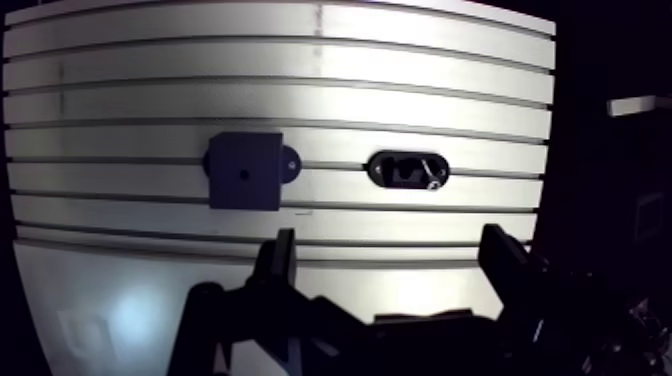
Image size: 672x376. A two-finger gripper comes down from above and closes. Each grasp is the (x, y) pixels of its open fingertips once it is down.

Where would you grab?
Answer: [[414, 150], [414, 198]]

